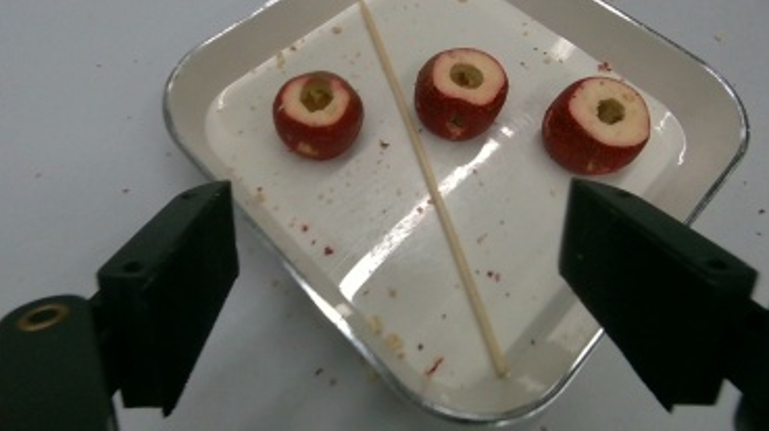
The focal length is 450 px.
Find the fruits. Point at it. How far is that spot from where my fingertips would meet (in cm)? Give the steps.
Where the fingertips would meet: pixel (393, 207), depth ~ 11.2 cm
Fruits: pixel (315, 117), depth ~ 14.0 cm
Ahead = object depth - fingertip depth = 14.0 - 11.2 = 2.8 cm
Right of the fingertips ~ -2.1 cm
Down from the fingertips ~ -2.6 cm
Distance = sqrt(ahead**2 + right**2 + down**2) = sqrt(2.8**2 + (-2.1)**2 + (-2.6)**2) = 4.4 cm
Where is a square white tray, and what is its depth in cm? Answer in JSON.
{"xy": [213, 61], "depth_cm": 16.0}
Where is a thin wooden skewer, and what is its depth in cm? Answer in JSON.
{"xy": [430, 186], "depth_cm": 14.7}
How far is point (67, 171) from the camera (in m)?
0.155
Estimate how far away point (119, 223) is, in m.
0.146
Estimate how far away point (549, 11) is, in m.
0.180
